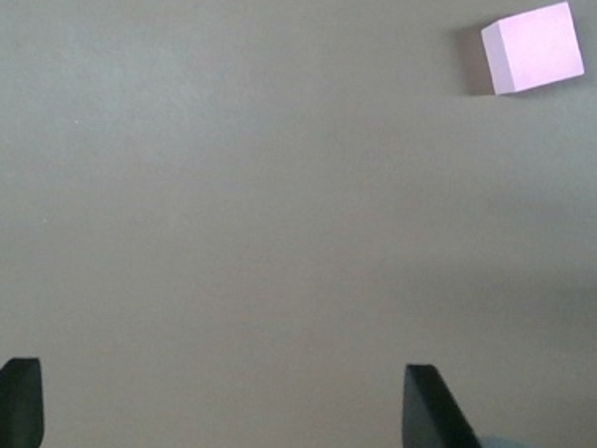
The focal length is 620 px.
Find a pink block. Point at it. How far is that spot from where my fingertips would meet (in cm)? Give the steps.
Where the fingertips would meet: pixel (223, 396), depth: about 16.4 cm
Pink block: pixel (531, 46), depth: about 51.8 cm
Ahead = object depth - fingertip depth = 51.8 - 16.4 = 35.4 cm
Right of the fingertips: about 23.8 cm
Down from the fingertips: about -16.1 cm
Total distance = sqrt(ahead^2 + right^2 + down^2) = sqrt(35.4^2 + 23.8^2 + (-16.1)^2) = 45.6 cm
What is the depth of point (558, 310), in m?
0.58
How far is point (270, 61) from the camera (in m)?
0.60
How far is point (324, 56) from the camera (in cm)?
59.6
